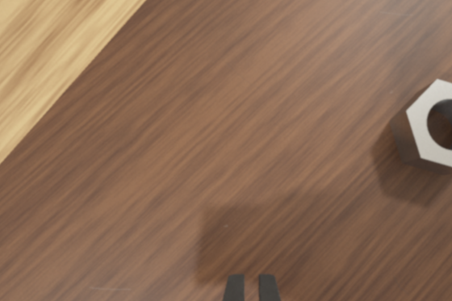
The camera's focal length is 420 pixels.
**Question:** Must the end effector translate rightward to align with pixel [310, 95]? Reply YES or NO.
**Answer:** YES

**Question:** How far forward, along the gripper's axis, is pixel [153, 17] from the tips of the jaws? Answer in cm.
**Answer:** 8.1 cm

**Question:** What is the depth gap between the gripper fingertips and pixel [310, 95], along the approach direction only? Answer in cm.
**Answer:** 6.7 cm

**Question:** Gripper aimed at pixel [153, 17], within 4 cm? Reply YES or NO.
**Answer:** NO

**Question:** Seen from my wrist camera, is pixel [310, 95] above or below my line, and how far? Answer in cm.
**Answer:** up: 4.0 cm

